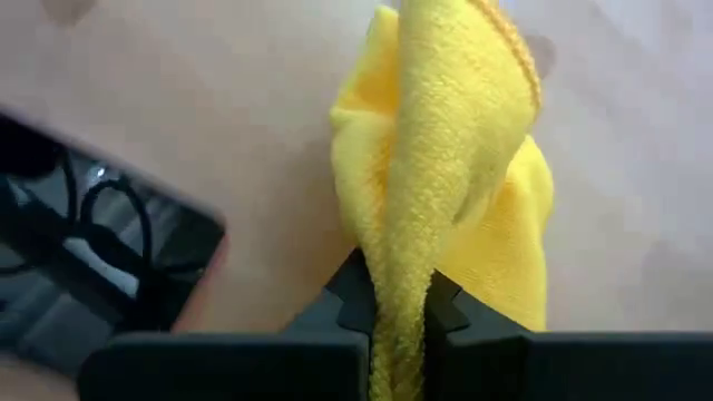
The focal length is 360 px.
**Question:** The spot at (266, 90) further away than the spot at (605, 186)?
(A) Yes
(B) No
**Answer:** B

**Question:** What's the camera's distance to the spot at (255, 309)?
(A) 6 inches
(B) 49 inches
(C) 24 inches
(D) 12 inches
**Answer:** A

**Question:** Which is closer to where the photo was taken from, the spot at (673, 79) or the spot at (290, 198)?
(A) the spot at (673, 79)
(B) the spot at (290, 198)
**Answer:** B

**Question:** What distance separates the spot at (604, 46) from the spot at (290, 198)?
(A) 8 inches
(B) 5 inches
**Answer:** A

